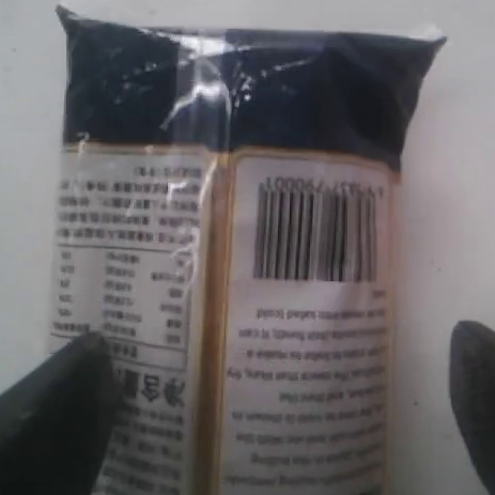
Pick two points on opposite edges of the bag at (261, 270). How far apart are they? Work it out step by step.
Real size ~ 8.2 cm
Edges: (55, 255), (390, 281)
Size in pixels = sqrt((390 - 55)**2 + (281 - 255)**2) = 336 px
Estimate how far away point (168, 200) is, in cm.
11.8
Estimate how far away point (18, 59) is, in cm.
15.4
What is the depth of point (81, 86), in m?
0.123
